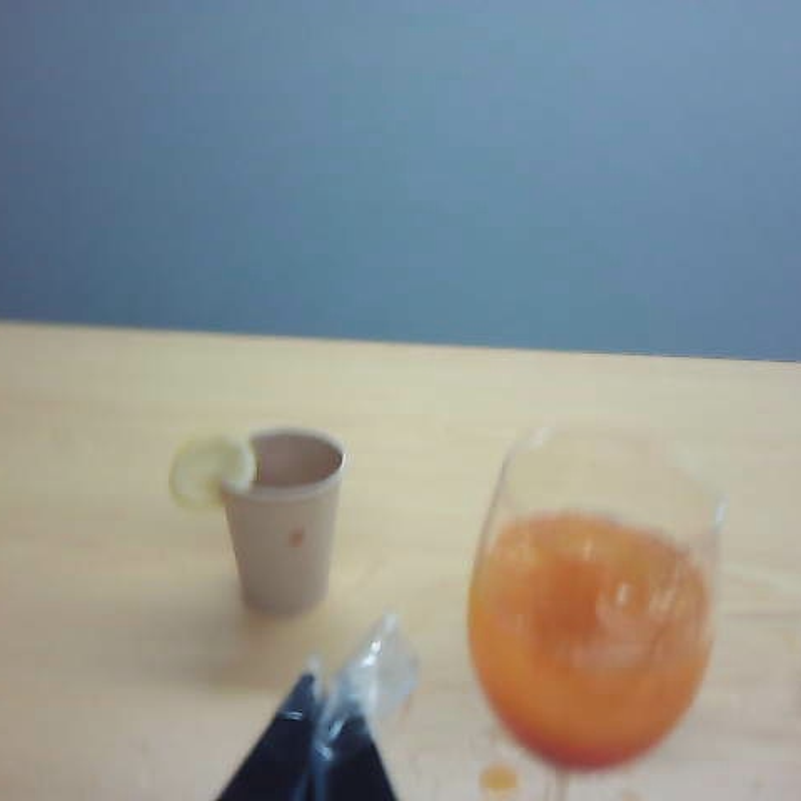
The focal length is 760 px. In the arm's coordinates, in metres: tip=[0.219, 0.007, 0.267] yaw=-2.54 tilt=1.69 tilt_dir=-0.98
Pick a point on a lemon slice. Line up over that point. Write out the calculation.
Lemon slice: pixel (211, 473)
Where the gripper would land: below the picture
Gap right in the picture ≈ -0.095 m
Gap up in the picture ≈ 0.296 m
Picture right, in the arm's axes = (cos(yaw), sin(yaw)) = (cos(-2.54), sin(-2.54)) = (-0.824, -0.566)
Picture up, in the arm's axes = (-sin(yaw), cos(yaw)) = (0.566, -0.824)
Move = gap right · picture right + gap up · picture up = -0.095 · (-0.824, -0.566) + 0.296 · (0.566, -0.824) = (0.246, -0.190) m
New position = tip + move = (0.219, 0.007) + (0.246, -0.190) = (0.465, -0.183) m
Distance to move = √(0.246² + (-0.190)²) = 0.311 m
Lined up to begin with (within 0.02 m)? 0.311 ≥ 0.02, so no
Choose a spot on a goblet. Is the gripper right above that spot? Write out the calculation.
Goblet: pixel (594, 609)
Where the gripper would land: below the picture
Gap right in the picture ≈ 0.067 m
Gap up in the picture ≈ 0.113 m
Picture right, in the arm's axes = (cos(yaw), sin(yaw)) = (cos(-2.54), sin(-2.54)) = (-0.824, -0.566)
Picture up, in the arm's axes = (-sin(yaw), cos(yaw)) = (0.566, -0.824)
Move = gap right · picture right + gap up · picture up = 0.067 · (-0.824, -0.566) + 0.113 · (0.566, -0.824) = (0.009, -0.131) m
New position = tip + move = (0.219, 0.007) + (0.009, -0.131) = (0.228, -0.124) m
Distance to move = √(0.009² + (-0.131)²) = 0.131 m
Lined up (within 0.02 m)? 0.131 ≥ 0.02, so no
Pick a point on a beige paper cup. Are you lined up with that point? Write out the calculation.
Beige paper cup: pixel (286, 519)
Where the gripper would land: below the picture
Gap right in the picture ≈ -0.055 m
Gap up in the picture ≈ 0.286 m
Picture right, in the arm's axes = (cos(yaw), sin(yaw)) = (cos(-2.54), sin(-2.54)) = (-0.824, -0.566)
Picture up, in the arm's axes = (-sin(yaw), cos(yaw)) = (0.566, -0.824)
Move = gap right · picture right + gap up · picture up = -0.055 · (-0.824, -0.566) + 0.286 · (0.566, -0.824) = (0.207, -0.205) m
New position = tip + move = (0.219, 0.007) + (0.207, -0.205) = (0.426, -0.198) m
Distance to move = √(0.207² + (-0.205)²) = 0.291 m
Lined up (within 0.02 m)? 0.291 ≥ 0.02, so no
